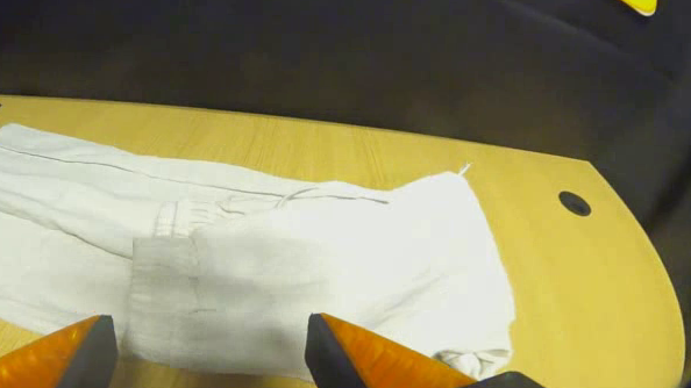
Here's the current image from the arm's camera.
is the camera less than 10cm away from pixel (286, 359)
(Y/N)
N

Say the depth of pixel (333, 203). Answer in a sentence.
The camera sees pixel (333, 203) at a depth of 29.8cm.

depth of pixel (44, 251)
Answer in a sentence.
The depth of pixel (44, 251) is 22.8cm.

